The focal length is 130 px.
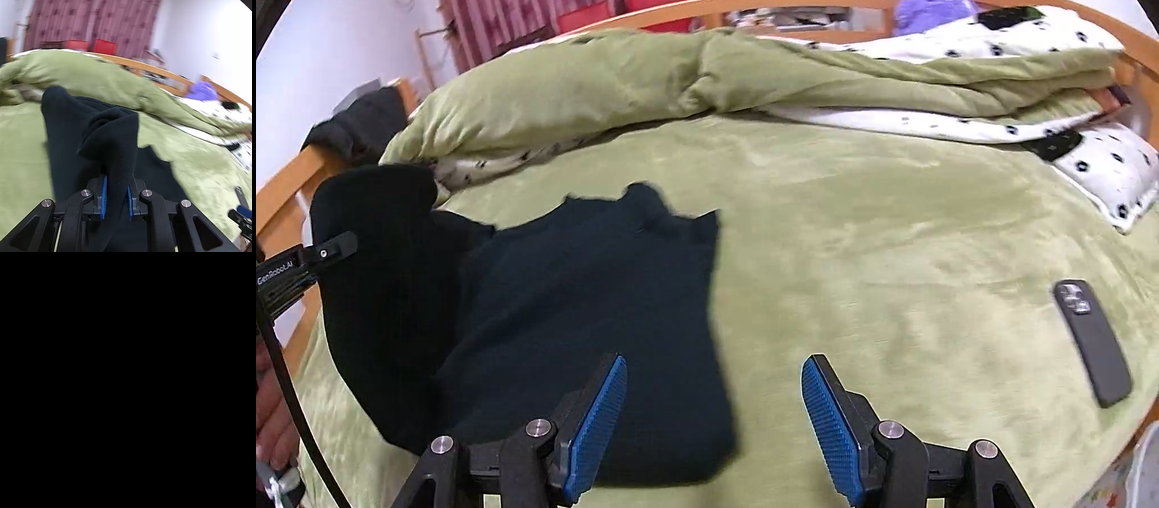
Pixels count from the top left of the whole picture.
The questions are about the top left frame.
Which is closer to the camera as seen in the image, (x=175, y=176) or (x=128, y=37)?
(x=175, y=176)

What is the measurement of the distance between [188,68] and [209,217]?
1835 millimetres

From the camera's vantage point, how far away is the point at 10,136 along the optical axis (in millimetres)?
306

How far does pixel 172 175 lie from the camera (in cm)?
36.7

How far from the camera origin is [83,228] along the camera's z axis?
46 millimetres

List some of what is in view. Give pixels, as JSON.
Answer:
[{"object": "dark garment", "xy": [92, 126]}]

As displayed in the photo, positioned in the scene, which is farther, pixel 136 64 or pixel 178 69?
pixel 178 69

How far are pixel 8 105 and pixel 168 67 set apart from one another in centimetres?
225.6

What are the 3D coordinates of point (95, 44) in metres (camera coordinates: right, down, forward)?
(-0.467, -1.344, 1.764)

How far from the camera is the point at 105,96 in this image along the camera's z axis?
23.63 inches

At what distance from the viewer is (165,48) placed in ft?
6.73

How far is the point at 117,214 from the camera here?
0.293ft

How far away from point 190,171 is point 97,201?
44.8 centimetres

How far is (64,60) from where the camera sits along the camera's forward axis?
500 millimetres

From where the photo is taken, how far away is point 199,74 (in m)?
1.39

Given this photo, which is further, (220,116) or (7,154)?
(220,116)

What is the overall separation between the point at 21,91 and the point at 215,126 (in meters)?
1.19

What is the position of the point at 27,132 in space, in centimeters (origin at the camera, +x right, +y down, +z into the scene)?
(-34.2, 1.5, 35.5)
